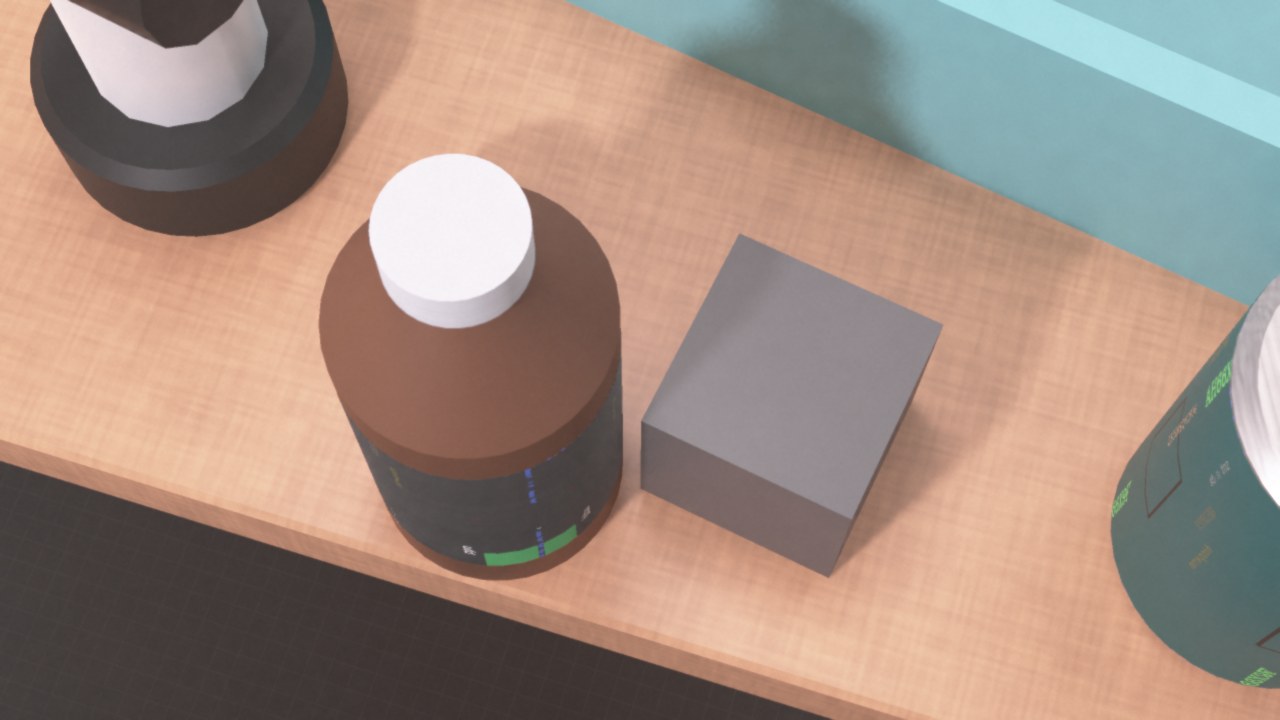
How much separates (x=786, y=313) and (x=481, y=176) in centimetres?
11.0

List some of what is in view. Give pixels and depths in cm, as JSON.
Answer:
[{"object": "cube", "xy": [783, 403], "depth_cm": 42.8}]

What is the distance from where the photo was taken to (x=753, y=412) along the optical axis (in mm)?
427

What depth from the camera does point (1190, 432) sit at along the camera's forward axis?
1.313ft

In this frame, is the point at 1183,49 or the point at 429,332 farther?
the point at 1183,49

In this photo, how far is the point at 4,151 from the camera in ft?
1.671

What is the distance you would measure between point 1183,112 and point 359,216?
21.3 cm

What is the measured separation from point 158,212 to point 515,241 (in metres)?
0.172

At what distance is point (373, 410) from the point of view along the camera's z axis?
375 millimetres

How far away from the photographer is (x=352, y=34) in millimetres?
523

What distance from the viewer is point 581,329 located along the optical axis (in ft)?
1.228

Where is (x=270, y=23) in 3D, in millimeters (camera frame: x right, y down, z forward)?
(-95, -87, 484)

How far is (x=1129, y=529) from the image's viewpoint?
449 mm

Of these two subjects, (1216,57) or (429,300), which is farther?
(1216,57)

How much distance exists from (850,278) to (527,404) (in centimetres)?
15.1

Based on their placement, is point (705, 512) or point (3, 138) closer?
point (705, 512)

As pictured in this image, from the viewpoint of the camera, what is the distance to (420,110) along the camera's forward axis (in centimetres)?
51.4

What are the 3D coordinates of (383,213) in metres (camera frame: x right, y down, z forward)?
(-0.047, -0.027, 0.347)
